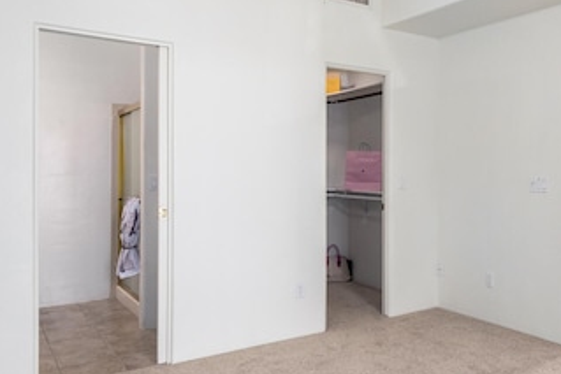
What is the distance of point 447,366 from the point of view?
3.35m

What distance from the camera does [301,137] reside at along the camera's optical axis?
13.5 ft

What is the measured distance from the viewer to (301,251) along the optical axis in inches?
163

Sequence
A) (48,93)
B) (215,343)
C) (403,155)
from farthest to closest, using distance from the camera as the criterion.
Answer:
(48,93) → (403,155) → (215,343)

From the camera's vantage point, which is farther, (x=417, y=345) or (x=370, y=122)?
(x=370, y=122)

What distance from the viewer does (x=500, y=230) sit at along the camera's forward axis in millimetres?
4107

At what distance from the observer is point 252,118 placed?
3955 mm

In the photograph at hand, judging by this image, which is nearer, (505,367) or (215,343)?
(505,367)

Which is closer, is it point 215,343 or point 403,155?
point 215,343

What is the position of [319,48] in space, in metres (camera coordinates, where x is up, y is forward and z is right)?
(1.07, 4.17, 0.31)

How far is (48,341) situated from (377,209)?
3078mm

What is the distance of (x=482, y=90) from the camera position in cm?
424

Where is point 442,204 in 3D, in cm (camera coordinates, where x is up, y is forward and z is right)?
(-16, 471, 145)

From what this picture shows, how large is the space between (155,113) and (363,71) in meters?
1.67

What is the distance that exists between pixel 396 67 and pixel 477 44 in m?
0.70

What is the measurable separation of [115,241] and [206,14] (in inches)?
109

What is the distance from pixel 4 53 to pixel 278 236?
6.50ft

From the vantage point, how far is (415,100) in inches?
182

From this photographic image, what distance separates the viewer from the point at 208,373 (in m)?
3.54

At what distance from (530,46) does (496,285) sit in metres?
1.89

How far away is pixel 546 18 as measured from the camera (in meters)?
3.67

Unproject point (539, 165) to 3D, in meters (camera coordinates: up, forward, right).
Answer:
(0.15, 3.75, 1.91)

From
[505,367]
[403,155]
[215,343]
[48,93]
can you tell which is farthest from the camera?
[48,93]
